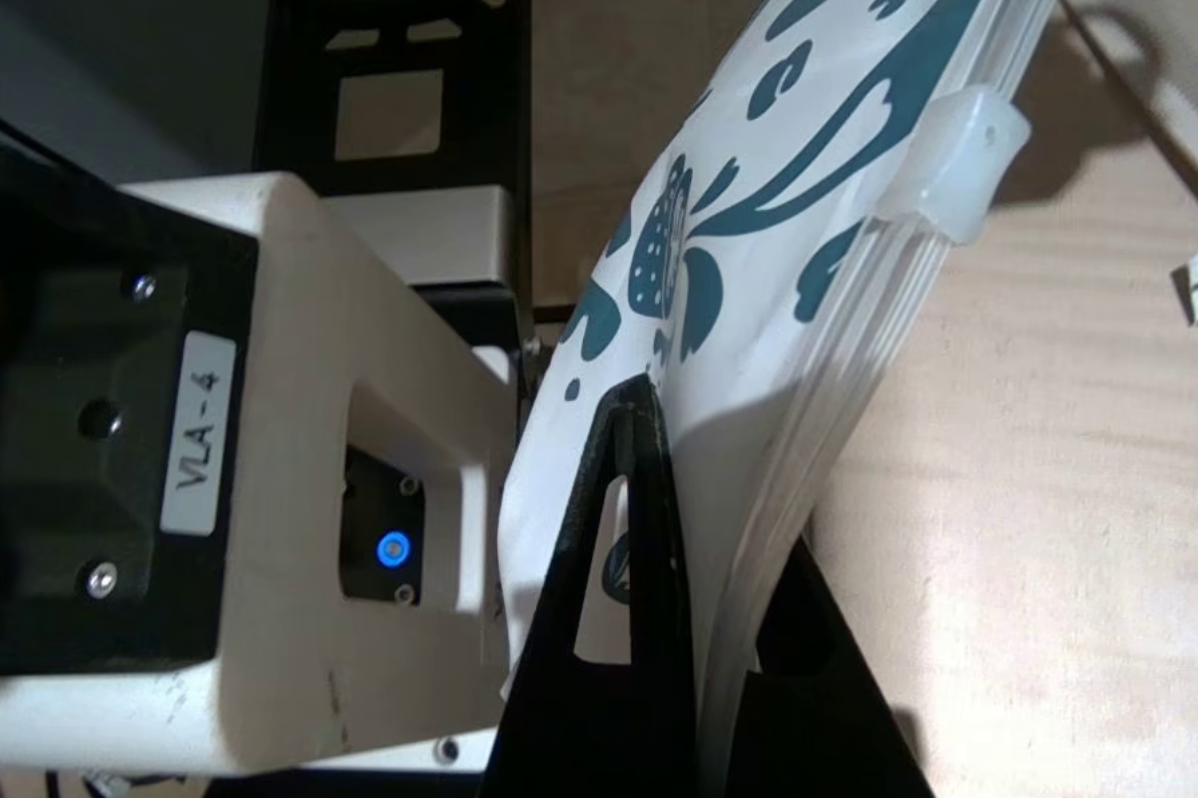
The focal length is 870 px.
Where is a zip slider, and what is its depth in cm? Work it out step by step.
Pixel: (968, 166)
Edges: (922, 228), (994, 94)
Size in the image = √((994 − 922)² + (228 − 94)²) = 152 px
Real size ≈ 1.2 cm
Distance = focal length × real size / size in the image = 870 × 1.2 / 152 = 6.9 cm
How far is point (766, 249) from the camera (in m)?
0.095
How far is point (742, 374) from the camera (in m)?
0.088
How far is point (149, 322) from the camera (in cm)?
17.0
